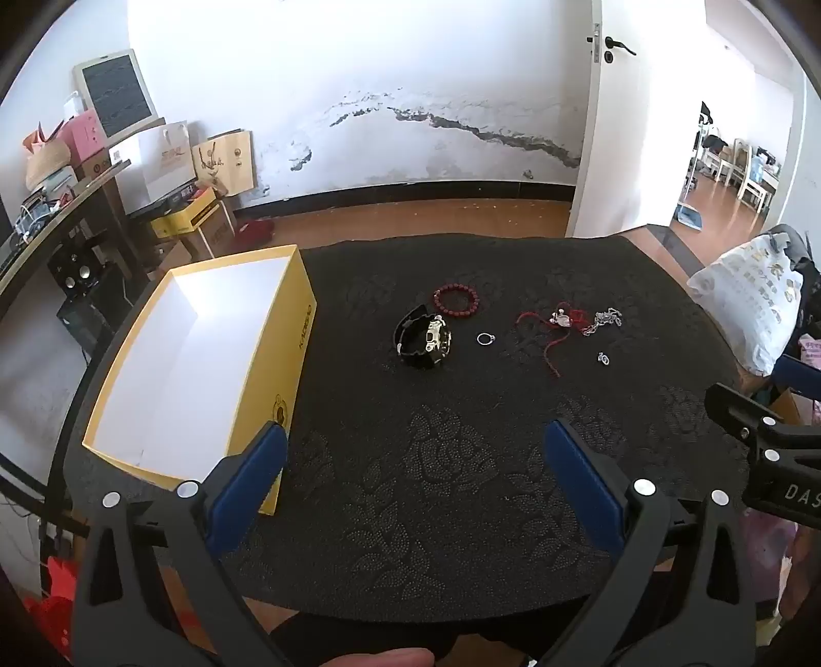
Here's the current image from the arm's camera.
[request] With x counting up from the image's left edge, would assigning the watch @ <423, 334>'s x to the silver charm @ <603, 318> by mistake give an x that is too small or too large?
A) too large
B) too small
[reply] B
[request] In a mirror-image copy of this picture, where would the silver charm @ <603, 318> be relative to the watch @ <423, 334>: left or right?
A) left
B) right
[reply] A
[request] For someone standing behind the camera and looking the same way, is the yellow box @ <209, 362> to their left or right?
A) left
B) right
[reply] A
